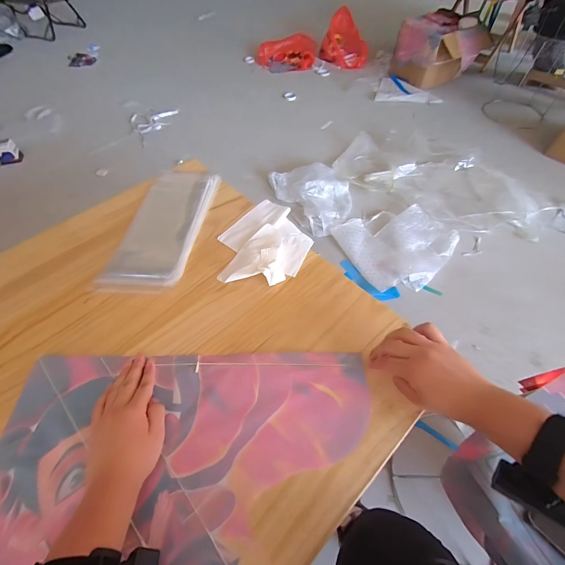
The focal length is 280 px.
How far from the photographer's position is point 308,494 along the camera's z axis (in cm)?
36.2

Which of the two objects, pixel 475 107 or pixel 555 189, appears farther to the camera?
pixel 475 107

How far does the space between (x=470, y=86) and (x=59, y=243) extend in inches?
91.07

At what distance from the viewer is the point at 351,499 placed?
35.9 centimetres

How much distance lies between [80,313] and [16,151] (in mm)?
1657

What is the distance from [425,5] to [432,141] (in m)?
1.156

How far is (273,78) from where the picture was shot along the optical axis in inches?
78.63

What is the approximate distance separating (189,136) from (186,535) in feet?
6.510

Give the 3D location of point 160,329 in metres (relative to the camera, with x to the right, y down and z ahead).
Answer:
(-0.214, 0.082, 0.497)

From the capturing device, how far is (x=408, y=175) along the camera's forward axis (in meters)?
1.384

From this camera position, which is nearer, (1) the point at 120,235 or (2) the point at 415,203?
(1) the point at 120,235

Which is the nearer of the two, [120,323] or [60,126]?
[120,323]

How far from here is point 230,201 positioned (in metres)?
0.659

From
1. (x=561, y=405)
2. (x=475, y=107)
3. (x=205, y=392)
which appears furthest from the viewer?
(x=475, y=107)

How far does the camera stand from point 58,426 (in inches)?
16.34

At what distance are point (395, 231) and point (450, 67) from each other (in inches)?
52.57

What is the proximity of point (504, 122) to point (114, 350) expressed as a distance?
2.153 meters

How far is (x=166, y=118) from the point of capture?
1.747m

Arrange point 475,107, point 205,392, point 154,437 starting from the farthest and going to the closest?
point 475,107, point 205,392, point 154,437

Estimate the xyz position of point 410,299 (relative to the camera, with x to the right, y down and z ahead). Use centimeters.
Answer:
(49.9, 6.7, 110.6)

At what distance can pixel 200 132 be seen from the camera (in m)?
1.820

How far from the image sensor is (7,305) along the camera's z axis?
0.525m

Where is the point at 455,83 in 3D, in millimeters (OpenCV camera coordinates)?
(1097, -1264, 1807)
